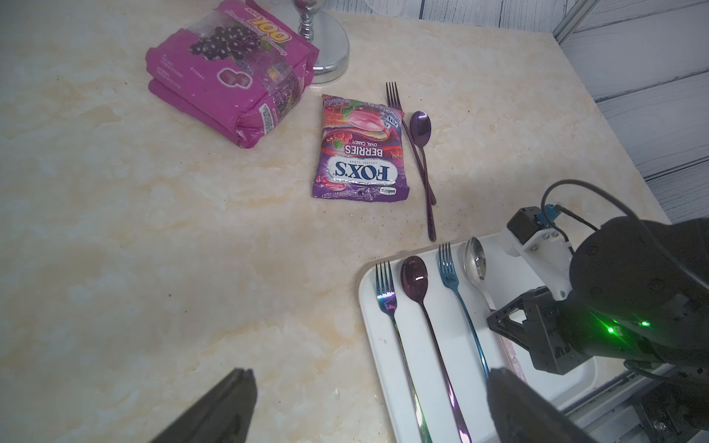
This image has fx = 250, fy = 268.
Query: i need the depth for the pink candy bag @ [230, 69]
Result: About 280 mm.
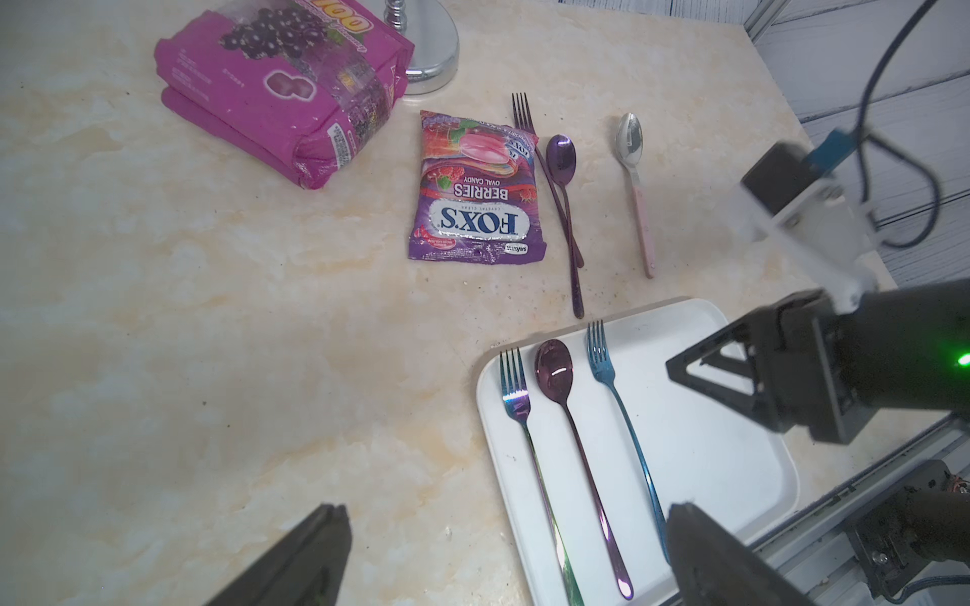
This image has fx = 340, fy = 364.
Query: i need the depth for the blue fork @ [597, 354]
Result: About 330 mm.
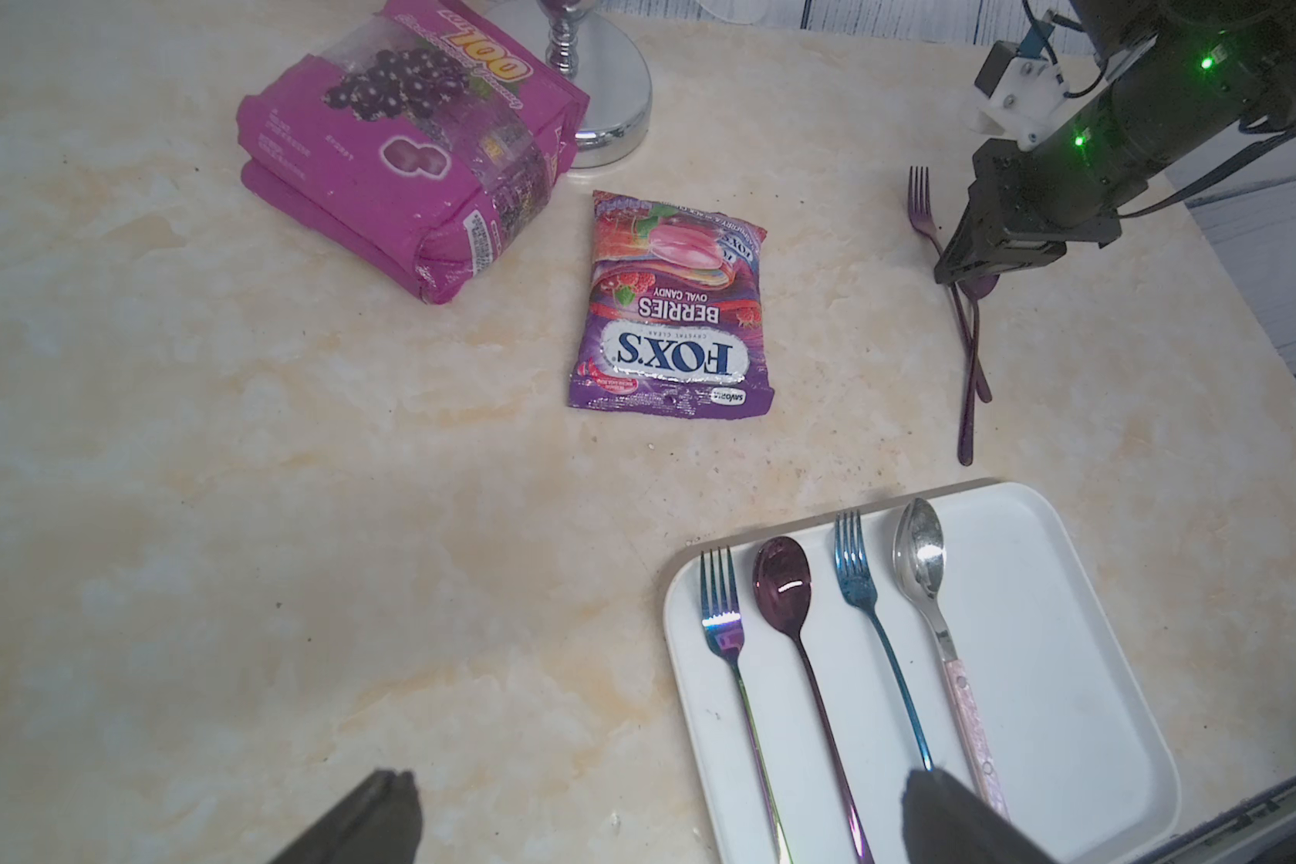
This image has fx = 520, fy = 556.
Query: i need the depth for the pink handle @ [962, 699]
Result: About 311 mm.
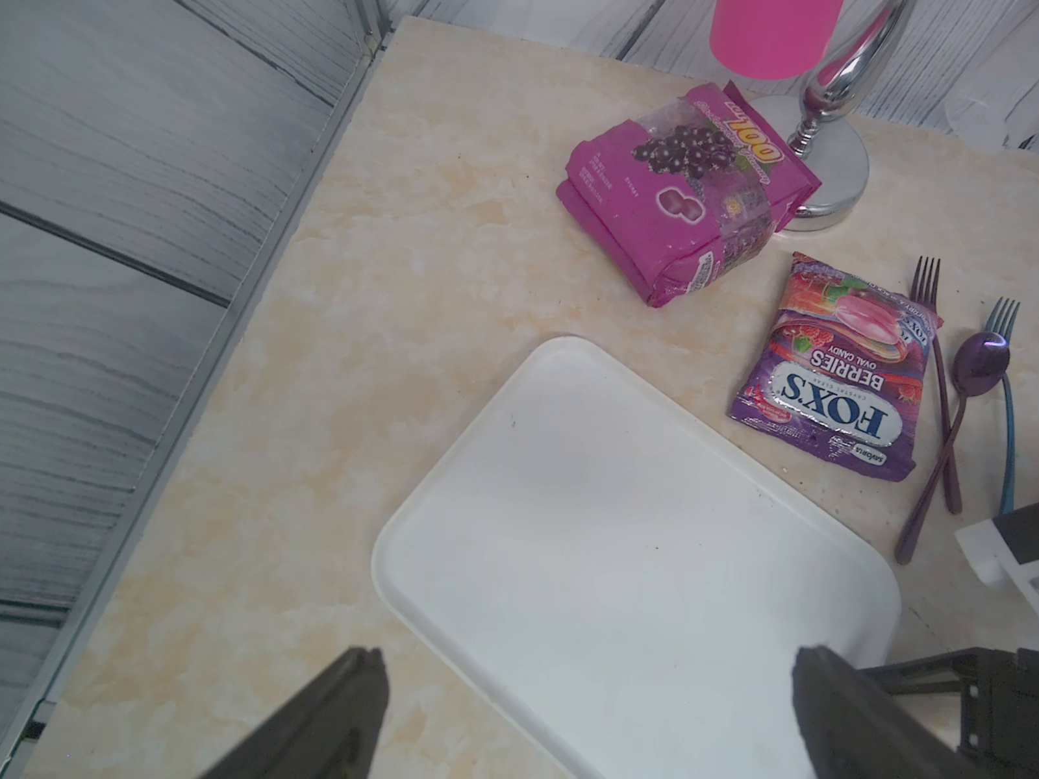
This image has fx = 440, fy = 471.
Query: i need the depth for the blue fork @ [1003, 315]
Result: About 385 mm.
